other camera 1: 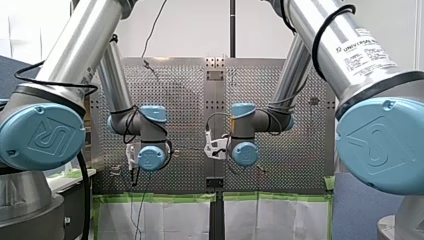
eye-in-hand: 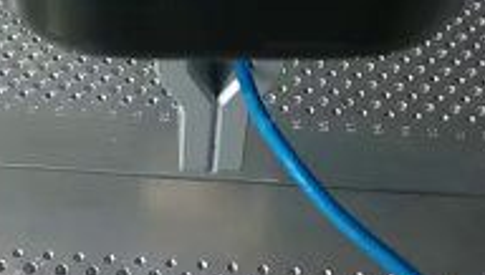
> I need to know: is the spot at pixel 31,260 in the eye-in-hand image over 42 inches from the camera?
No
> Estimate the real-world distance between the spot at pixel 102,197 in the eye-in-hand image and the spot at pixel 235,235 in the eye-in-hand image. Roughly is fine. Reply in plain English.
That's roughly 4 inches.
